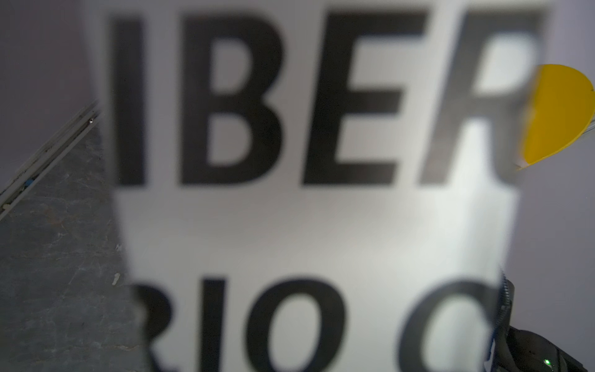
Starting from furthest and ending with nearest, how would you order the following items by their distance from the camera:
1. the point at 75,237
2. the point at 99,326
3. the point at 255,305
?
1. the point at 75,237
2. the point at 99,326
3. the point at 255,305

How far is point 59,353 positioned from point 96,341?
0.04 meters

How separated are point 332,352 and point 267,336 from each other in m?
0.03

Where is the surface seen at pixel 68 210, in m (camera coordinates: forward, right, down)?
(0.347, -0.387, 0.043)

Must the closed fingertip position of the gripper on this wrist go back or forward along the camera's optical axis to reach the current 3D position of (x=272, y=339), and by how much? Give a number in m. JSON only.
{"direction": "back", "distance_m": 0.019}

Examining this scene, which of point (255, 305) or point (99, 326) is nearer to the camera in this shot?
point (255, 305)

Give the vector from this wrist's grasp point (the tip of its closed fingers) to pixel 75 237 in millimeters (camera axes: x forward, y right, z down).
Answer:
(242, -363, 31)

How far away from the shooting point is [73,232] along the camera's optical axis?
1.109 ft

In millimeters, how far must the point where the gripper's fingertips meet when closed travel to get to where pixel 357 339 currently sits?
28

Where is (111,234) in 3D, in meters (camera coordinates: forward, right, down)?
(0.361, -0.329, 0.083)

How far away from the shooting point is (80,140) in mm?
402

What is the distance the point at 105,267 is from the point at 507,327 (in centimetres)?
60.0

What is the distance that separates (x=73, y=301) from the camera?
30.4 centimetres

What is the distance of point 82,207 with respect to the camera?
1.175ft

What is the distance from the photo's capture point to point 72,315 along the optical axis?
297 mm

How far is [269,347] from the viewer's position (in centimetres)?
7.5

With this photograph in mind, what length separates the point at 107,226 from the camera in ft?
1.19

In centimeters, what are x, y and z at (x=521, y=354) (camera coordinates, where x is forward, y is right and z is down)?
(27.8, 29.5, 21.5)

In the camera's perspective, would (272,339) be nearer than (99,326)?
Yes

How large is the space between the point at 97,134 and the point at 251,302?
543mm

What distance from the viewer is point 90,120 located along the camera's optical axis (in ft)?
1.43

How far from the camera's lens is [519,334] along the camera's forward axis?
296mm

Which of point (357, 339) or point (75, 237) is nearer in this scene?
point (357, 339)

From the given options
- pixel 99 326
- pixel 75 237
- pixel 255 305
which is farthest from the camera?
pixel 75 237

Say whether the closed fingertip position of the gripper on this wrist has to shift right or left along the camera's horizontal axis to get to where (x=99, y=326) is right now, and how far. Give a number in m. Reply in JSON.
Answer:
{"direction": "left", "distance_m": 0.294}

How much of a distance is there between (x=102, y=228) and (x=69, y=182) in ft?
0.32

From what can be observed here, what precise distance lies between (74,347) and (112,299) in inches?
2.33
